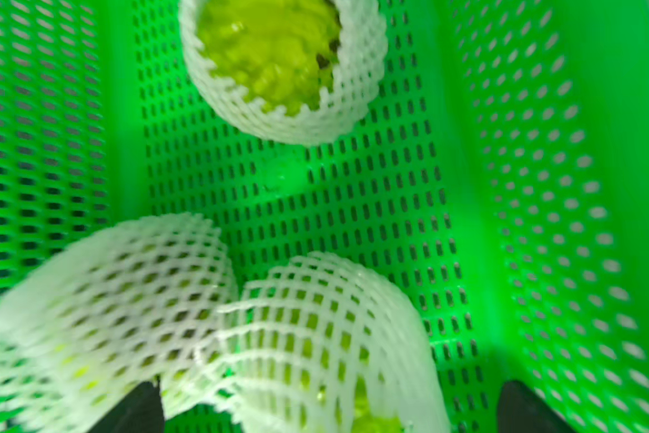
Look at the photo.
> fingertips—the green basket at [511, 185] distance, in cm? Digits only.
11.6
